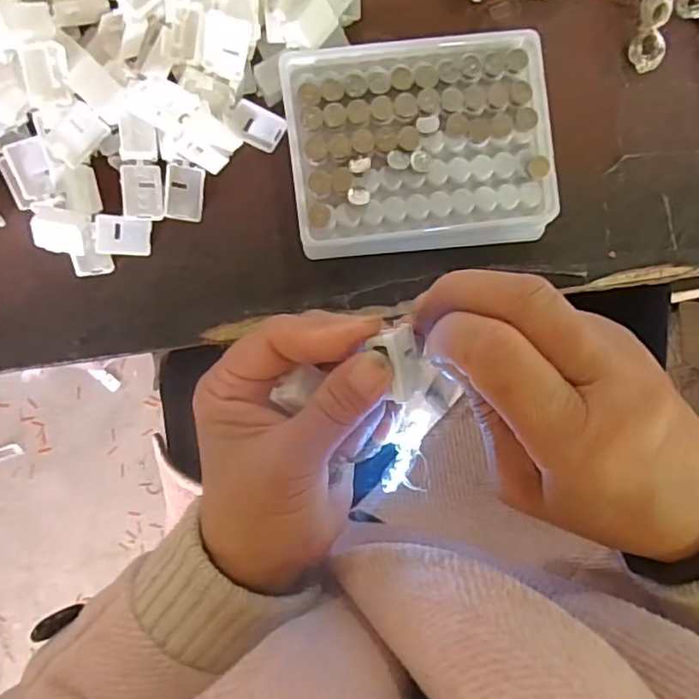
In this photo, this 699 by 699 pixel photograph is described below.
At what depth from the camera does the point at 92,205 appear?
30.9 centimetres

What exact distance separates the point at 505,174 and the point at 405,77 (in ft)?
0.224

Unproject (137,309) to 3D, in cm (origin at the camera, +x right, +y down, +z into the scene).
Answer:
(-11.4, -2.1, 32.5)

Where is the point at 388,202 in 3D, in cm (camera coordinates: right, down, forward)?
(1.9, -7.3, 29.8)

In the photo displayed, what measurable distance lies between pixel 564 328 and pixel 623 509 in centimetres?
6.4

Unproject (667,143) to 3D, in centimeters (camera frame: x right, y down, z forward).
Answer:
(17.9, -11.6, 33.5)

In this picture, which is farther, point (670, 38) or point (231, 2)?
point (670, 38)

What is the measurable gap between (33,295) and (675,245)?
0.353 metres

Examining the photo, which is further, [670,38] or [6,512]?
[6,512]

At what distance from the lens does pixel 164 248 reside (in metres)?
0.323

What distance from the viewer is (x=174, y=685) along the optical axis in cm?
26.3

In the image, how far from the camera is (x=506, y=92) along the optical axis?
0.984 feet

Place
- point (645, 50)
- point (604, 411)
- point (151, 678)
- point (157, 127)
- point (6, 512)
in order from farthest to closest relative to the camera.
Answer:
point (6, 512)
point (645, 50)
point (157, 127)
point (151, 678)
point (604, 411)

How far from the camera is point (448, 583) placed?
0.217m

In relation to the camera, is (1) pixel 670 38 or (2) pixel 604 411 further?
(1) pixel 670 38

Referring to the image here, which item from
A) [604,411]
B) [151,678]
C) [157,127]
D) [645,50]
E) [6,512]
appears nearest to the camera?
[604,411]

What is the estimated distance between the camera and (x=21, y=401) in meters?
1.022

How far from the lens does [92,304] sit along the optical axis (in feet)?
1.056

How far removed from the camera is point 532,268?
1.084 feet

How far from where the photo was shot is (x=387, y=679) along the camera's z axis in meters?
0.228

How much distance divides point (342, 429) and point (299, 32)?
7.74 inches

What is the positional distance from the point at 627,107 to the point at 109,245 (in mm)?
292

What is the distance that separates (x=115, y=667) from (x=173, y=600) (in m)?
0.047
